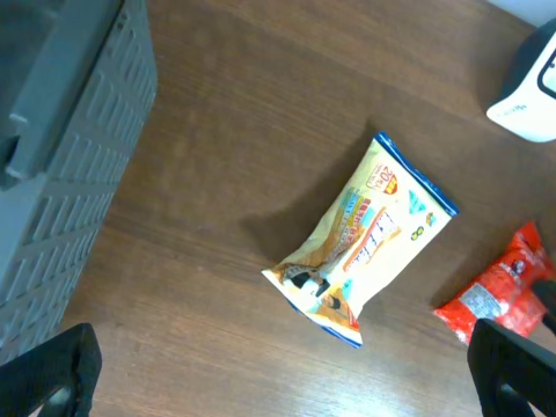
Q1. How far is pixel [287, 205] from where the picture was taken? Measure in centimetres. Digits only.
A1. 43.4

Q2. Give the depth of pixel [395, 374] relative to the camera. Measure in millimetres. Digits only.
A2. 451

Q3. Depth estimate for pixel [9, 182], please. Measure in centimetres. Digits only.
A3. 14.5

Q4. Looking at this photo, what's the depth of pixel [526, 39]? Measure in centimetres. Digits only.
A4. 46.1

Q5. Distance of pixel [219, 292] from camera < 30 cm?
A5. No

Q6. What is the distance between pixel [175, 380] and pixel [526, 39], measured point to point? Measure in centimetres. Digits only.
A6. 58.9

